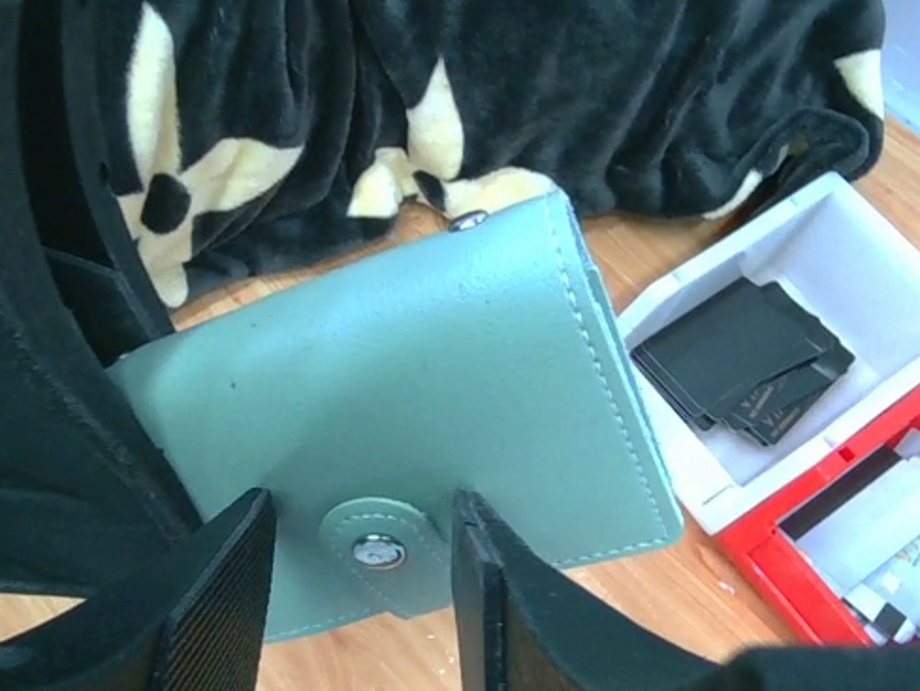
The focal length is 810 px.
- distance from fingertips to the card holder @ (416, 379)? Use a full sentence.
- The card holder @ (416, 379) sits 3.3 centimeters from the gripper's fingertips.
